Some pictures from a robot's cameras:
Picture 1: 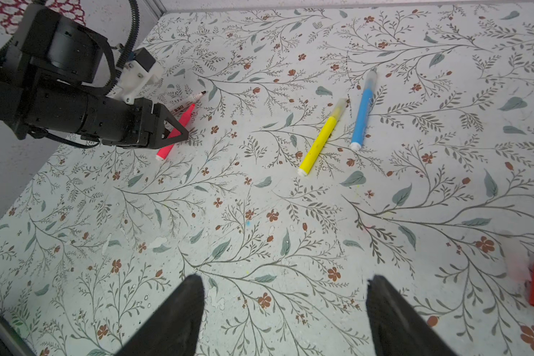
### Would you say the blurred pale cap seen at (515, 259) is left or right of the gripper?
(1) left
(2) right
(2)

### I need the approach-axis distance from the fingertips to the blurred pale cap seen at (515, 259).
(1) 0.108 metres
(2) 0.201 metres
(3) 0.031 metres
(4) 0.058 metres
(1)

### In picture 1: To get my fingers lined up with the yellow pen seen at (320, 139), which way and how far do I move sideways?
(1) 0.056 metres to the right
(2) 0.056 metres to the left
(1)

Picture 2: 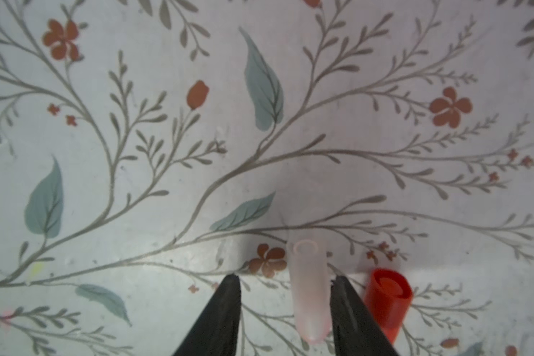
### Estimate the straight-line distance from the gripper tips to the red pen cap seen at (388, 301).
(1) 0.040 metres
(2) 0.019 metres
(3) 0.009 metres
(1)

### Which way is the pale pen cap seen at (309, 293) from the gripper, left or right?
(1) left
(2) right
(2)

